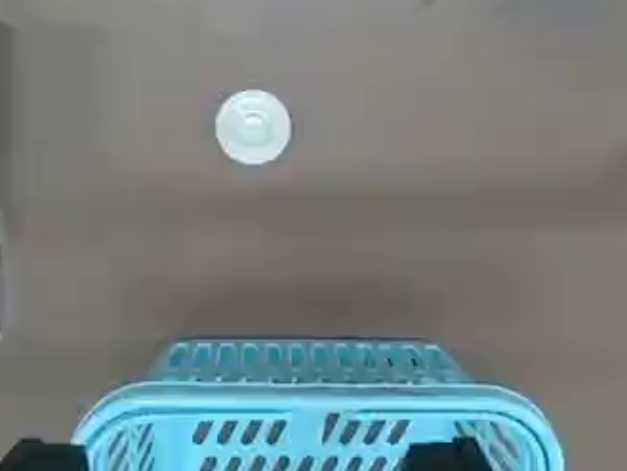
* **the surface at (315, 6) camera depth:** 57.4cm
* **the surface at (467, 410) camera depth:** 47.4cm
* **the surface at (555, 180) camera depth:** 62.0cm
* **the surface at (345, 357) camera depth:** 59.8cm
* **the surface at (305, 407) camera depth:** 46.5cm
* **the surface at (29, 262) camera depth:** 61.0cm
